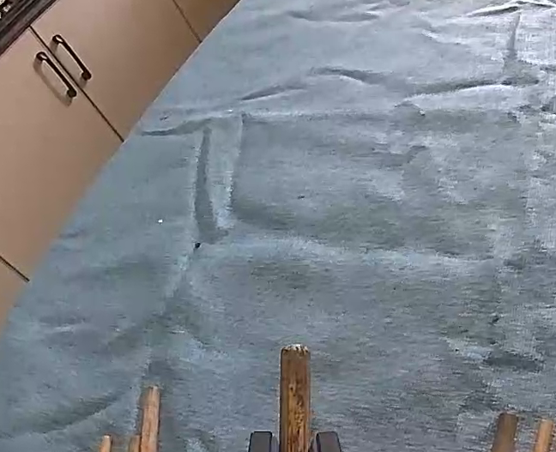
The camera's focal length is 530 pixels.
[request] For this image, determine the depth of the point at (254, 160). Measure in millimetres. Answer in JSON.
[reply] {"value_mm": 323}
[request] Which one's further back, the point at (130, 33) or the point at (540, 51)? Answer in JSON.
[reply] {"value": "point at (130, 33)"}
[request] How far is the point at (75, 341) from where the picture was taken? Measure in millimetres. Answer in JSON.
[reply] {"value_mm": 287}
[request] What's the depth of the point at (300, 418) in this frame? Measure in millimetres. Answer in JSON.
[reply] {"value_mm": 110}
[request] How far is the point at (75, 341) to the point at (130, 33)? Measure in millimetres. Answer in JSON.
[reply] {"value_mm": 1058}
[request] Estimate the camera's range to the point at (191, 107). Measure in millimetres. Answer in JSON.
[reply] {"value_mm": 403}
